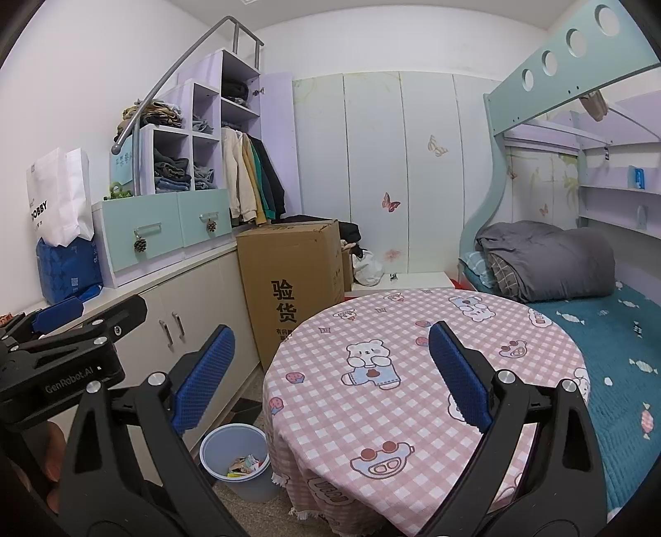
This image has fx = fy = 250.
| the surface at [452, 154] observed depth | 1.5 meters. |
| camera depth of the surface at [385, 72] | 1.4 meters. |
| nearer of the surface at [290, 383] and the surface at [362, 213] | The surface at [290, 383]. |
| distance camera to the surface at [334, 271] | 1.2 meters. |
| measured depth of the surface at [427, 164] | 1.5 meters. |
